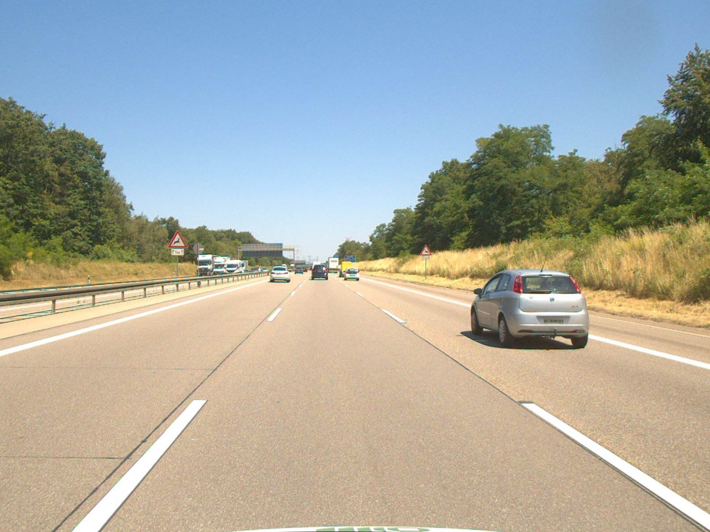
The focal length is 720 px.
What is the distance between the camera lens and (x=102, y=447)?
19.3 ft

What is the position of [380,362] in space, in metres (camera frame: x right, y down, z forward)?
(0.39, 1.45, 11.30)

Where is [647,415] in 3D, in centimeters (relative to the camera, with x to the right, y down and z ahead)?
(302, 148, 752)

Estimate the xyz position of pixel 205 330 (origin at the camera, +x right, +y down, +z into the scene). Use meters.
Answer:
(-3.46, 1.43, 16.47)

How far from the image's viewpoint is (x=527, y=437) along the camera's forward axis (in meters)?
6.43

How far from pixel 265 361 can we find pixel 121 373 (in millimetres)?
2287

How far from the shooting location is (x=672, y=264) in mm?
26421

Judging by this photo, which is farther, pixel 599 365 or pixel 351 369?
pixel 599 365

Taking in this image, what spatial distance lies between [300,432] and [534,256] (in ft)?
127

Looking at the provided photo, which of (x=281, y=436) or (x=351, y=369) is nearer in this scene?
(x=281, y=436)

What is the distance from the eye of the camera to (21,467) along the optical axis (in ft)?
17.3

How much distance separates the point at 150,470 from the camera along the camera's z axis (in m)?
5.25

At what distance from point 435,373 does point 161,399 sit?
408 cm

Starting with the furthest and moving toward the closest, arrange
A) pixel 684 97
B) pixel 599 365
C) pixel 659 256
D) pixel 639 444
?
pixel 684 97 → pixel 659 256 → pixel 599 365 → pixel 639 444

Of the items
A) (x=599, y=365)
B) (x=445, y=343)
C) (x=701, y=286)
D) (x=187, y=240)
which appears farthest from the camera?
(x=187, y=240)

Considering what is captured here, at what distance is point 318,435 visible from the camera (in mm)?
6404

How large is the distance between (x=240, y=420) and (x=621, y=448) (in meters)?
3.51

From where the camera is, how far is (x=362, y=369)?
10.5 meters

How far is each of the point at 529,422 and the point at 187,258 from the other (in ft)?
122

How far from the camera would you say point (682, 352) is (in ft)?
43.7

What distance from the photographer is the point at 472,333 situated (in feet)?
55.1

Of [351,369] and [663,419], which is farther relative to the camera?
[351,369]

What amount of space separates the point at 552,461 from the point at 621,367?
5.91m
